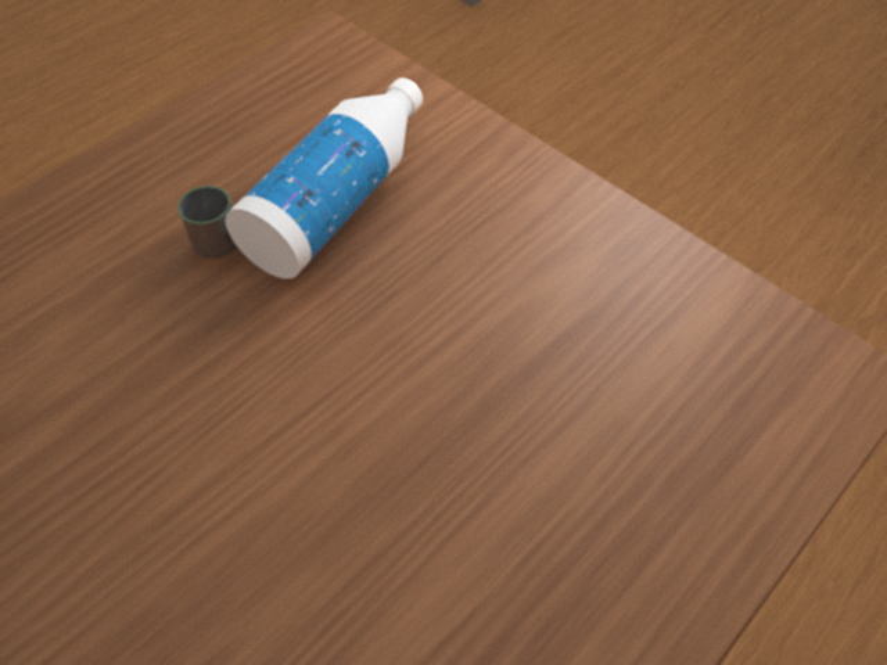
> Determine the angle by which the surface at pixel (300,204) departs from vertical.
approx. 56 deg
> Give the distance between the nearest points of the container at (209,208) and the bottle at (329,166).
approx. 0.4 centimeters
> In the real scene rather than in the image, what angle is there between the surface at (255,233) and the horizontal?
approx. 90 deg
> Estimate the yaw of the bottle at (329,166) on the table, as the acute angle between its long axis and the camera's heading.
approx. 30 deg
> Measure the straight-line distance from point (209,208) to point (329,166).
approx. 11.0 centimeters
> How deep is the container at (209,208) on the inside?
approx. 3.4 centimeters
